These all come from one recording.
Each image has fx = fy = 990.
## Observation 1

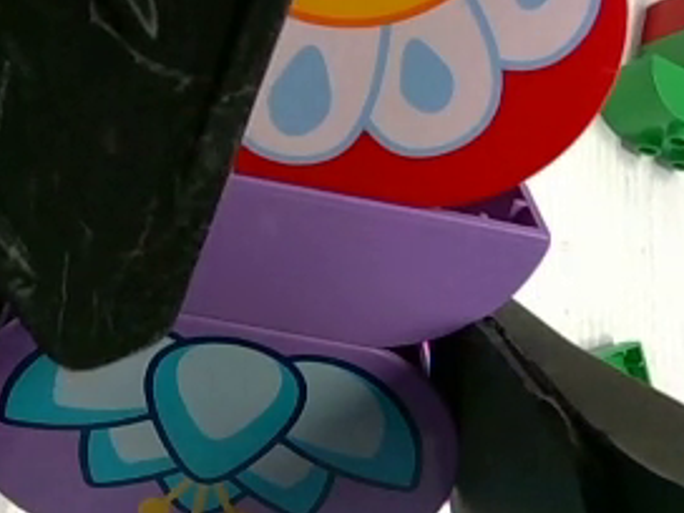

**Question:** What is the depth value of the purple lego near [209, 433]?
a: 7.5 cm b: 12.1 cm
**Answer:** b

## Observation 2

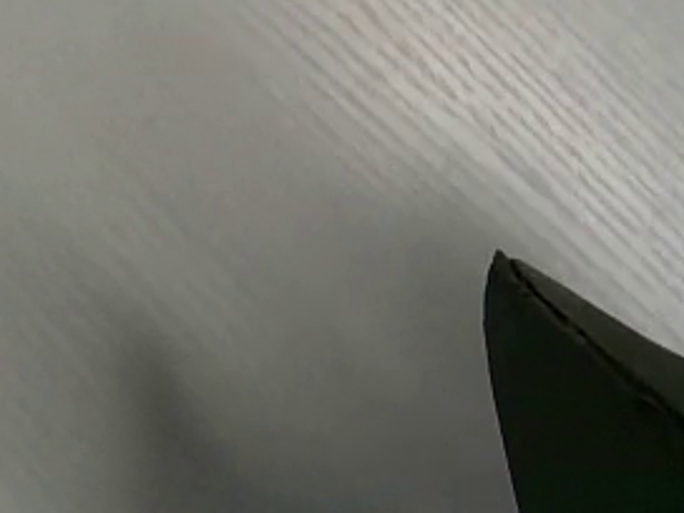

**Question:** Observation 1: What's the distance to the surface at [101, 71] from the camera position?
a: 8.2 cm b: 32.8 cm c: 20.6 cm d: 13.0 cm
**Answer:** a

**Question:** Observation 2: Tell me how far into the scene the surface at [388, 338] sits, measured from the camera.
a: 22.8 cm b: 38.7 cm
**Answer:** a

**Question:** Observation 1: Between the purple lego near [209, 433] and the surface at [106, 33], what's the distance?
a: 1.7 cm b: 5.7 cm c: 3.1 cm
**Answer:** b

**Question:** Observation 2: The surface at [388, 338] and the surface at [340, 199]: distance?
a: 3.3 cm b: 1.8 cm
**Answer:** a

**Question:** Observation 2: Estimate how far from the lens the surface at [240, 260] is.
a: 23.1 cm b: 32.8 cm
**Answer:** a

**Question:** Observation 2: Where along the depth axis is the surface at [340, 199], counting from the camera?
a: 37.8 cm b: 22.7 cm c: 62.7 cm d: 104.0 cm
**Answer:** b

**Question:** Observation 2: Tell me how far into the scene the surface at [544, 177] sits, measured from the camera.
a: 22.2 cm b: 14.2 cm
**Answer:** a

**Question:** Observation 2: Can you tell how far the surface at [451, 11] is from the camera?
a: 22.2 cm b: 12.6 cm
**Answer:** a

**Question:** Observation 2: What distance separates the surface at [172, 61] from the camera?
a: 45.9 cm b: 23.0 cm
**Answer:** b

